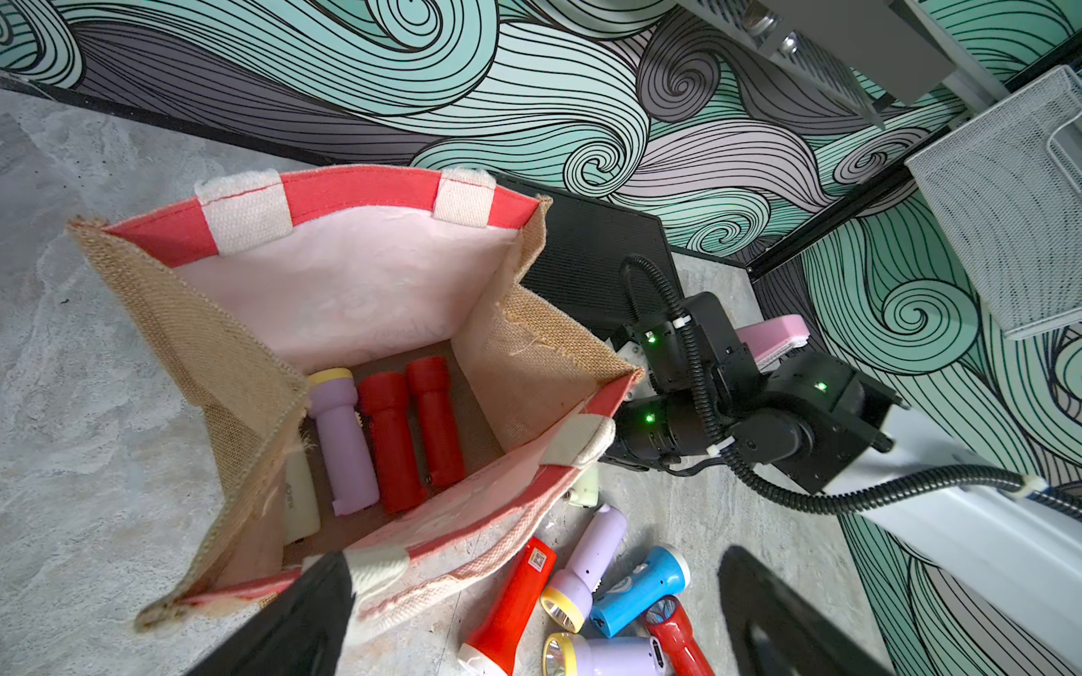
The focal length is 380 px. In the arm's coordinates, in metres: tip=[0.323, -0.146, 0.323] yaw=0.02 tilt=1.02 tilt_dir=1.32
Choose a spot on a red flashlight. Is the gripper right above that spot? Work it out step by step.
Red flashlight: at (385, 395)
Where the gripper would land: (398, 561)
Offset right in the picture ~ -0.037 m
Offset up in the picture ~ 0.131 m
Picture right, in the arm's axes = (cos(yaw), sin(yaw)) = (cos(0.02), sin(0.02)) = (1.000, 0.020)
Picture up, in the arm's axes = (-sin(yaw), cos(yaw)) = (-0.020, 1.000)
Move = offset right * picture right + offset up * picture up = -0.037 * (1.000, 0.020) + 0.131 * (-0.020, 1.000) = (-0.040, 0.130) m
Target = tip + move = (0.323, -0.146) + (-0.040, 0.130) = (0.283, -0.016) m
Distance to move = sqrt((-0.040)**2 + 0.130**2) = 0.136 m
Lined up (within 0.02 m)? 0.136 >= 0.02, so no
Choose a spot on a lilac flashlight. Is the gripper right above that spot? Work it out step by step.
Lilac flashlight: at (572, 585)
Where the gripper would land: (398, 561)
Offset right in the picture ~ 0.173 m
Offset up in the picture ~ -0.019 m
Picture right, in the arm's axes = (cos(yaw), sin(yaw)) = (cos(0.02), sin(0.02)) = (1.000, 0.020)
Picture up, in the arm's axes = (-sin(yaw), cos(yaw)) = (-0.020, 1.000)
Move = offset right * picture right + offset up * picture up = 0.173 * (1.000, 0.020) + (-0.019) * (-0.020, 1.000) = (0.173, -0.016) m
Target = tip + move = (0.323, -0.146) + (0.173, -0.016) = (0.496, -0.162) m
Distance to move = sqrt(0.173**2 + (-0.016)**2) = 0.174 m
Lined up (within 0.02 m)? 0.174 >= 0.02, so no
